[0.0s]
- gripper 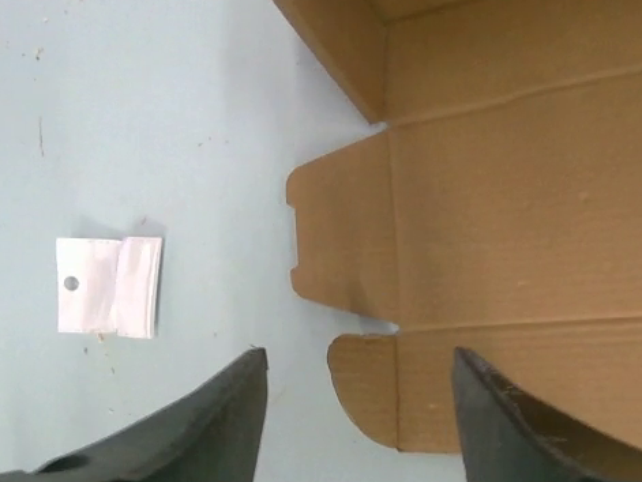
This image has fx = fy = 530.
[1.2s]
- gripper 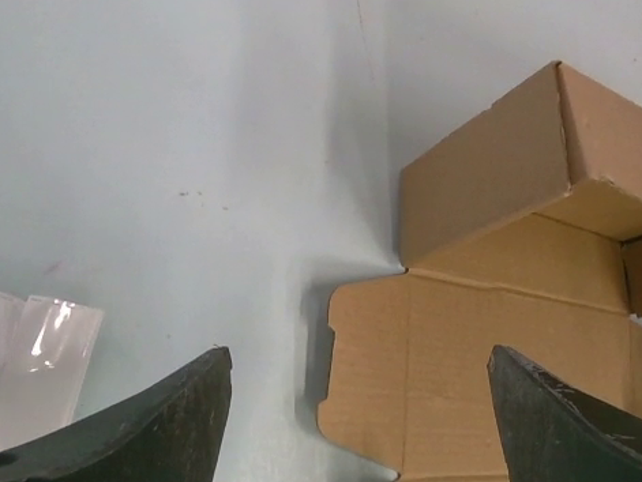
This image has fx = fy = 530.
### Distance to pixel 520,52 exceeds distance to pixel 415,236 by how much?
80 mm

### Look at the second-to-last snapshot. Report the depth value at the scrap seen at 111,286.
279 mm

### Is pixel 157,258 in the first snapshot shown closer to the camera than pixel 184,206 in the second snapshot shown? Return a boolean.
false

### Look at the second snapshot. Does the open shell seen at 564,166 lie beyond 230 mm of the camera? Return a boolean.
false

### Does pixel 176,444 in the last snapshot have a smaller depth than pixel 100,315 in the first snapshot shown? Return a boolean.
true

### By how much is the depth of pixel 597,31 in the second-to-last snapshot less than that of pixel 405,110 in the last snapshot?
43 mm

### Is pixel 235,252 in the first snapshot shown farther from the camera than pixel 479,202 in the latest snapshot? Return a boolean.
true

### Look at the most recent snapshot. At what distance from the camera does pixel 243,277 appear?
184 mm

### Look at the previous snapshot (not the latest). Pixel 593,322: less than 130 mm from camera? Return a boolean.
false

